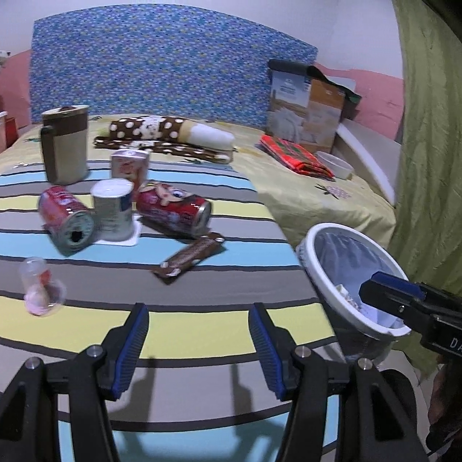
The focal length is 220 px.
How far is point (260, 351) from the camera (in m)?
0.094
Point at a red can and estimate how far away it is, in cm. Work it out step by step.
Position in the image: (175, 209)
Endpoints: (165, 227), (180, 189)
Apparent size = sqrt((180 - 165)^2 + (227 - 189)^2) = 41 px
Real size ≈ 4.7 cm
Depth = focal length * real size / apparent size = 220 * 4.7 / 41 = 25.2 cm
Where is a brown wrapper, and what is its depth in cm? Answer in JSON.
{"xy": [201, 248], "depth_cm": 24.6}
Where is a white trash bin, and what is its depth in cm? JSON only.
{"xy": [334, 254], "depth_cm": 38.5}
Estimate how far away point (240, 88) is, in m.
1.165
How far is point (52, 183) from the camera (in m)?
0.334
